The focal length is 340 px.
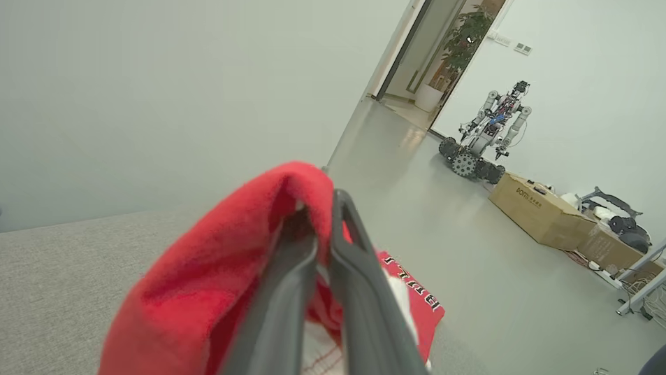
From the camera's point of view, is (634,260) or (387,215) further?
(634,260)

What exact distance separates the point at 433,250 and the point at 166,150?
1.51 meters

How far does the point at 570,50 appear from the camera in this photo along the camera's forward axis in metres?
3.07

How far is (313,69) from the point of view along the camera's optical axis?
0.93 meters

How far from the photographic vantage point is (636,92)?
9.380ft

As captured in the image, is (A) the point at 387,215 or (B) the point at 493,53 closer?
(A) the point at 387,215

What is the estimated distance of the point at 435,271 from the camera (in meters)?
1.69

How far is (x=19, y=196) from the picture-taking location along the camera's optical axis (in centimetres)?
56.4

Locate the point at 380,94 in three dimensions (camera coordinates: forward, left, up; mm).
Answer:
(4953, -684, 1340)

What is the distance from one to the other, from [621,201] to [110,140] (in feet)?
12.62

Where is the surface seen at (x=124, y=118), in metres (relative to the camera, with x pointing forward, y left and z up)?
(0.625, 0.401, 0.133)

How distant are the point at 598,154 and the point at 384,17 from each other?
10.001ft

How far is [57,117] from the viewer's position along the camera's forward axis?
53.9 cm

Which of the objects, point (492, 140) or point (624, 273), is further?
point (492, 140)

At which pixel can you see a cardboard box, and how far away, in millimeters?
[536, 210], 2831 millimeters

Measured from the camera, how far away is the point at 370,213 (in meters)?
1.90

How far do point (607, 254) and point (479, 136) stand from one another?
1493 millimetres

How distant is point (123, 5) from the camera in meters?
0.52
